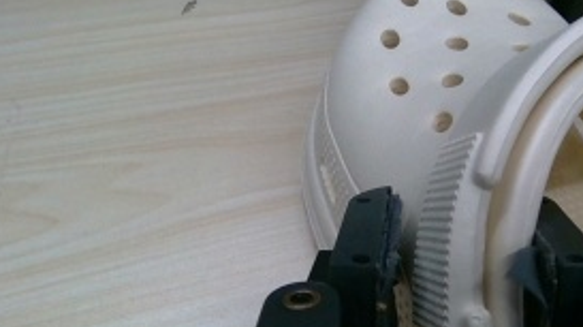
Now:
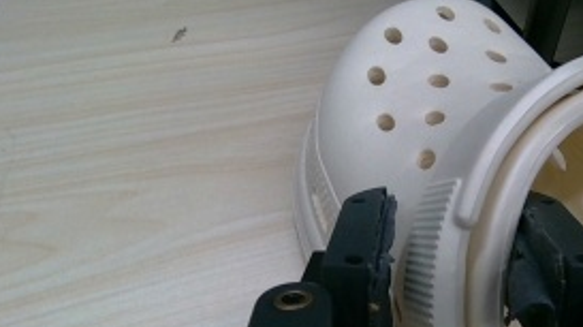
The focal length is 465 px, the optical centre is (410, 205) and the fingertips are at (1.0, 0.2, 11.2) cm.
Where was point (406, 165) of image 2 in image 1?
[421, 129]
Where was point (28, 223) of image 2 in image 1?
[32, 194]
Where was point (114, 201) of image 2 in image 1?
[118, 174]
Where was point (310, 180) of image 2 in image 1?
[319, 150]
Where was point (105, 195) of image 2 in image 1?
[110, 167]
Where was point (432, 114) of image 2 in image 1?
[449, 76]
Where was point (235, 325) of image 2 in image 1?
[239, 302]
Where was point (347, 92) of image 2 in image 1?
[359, 57]
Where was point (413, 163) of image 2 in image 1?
[428, 127]
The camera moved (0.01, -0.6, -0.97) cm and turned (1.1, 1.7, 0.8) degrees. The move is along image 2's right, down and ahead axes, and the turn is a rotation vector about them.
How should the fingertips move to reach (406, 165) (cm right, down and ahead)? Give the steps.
Match in image 1: (421, 129)
Lens distortion: small
Without the rotation = (421, 129) rotated by (-1.1, -1.7, -0.8) degrees = (406, 138)
Shift in y = 138 − 165 = -27 px
Pixels from centre = 138 − 205 = -67 px
Depth = (focal length × move down − pixels from centre × move ahead) / shift = (465 × (-0.6) − (-67) × (-0.97)) / (-27) = (-279 − 64.99) / (-27) = -343.99 / (-27) = 12.7 cm
Right of the camera = (x − centre x) × depth / focal length = (406 − 410) × 12.7 / 465 = -0.1 cm
Down from the camera = (y − centre y) × depth / focal length = (165 − 205) × 12.7 / 465 = -1.1 cm
From the fingertips = (right, down, depth) − fingertips = (-0.1, -1.1, 12.7) − (1.0, 0.2, 11.2) = (-1.1, -1.3, 1.5) cm
Between the fingers? no
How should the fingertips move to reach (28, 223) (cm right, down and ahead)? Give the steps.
Match in image 1: (32, 194)
Lens distortion: small
Without the rotation = (32, 194) rotated by (-1.1, -1.7, -0.8) degrees = (9, 208)
Shift in x = 9 − 28 = -19 px
Pixels from centre = 9 − 410 = -401 px
Depth = (focal length × move right − pixels from centre × move ahead) / shift = (465 × 0.01 − (-401) × (-0.97)) / (-19) = (4.65 − 388.97) / (-19) = -384.32 / (-19) = 20.2 cm
Right of the camera ≈ -16.8 cm
Down from the camera ≈ 0.8 cm
From the fingertips = (right, down, depth) − fingertips = (-16.8, 0.8, 20.2) − (1.0, 0.2, 11.2) = (-17.8, 0.6, 9.0) cm
Between the fingers? no
